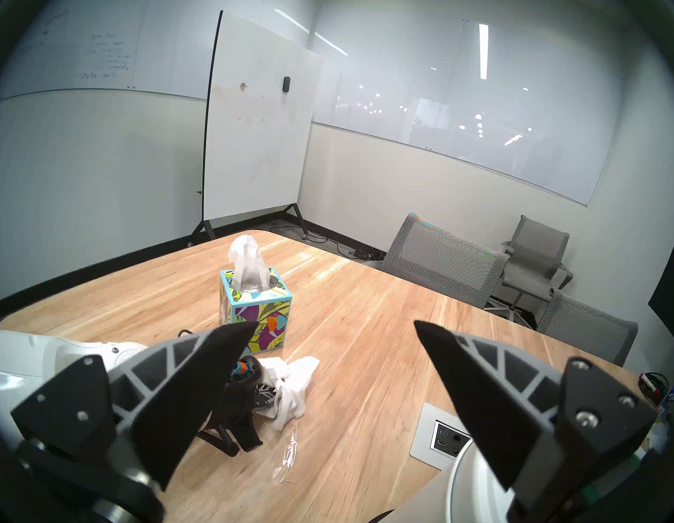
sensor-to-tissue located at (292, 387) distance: 43 cm
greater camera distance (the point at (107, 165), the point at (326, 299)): the point at (107, 165)
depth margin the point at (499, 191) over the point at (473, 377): 202 cm
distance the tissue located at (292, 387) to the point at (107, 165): 187 cm
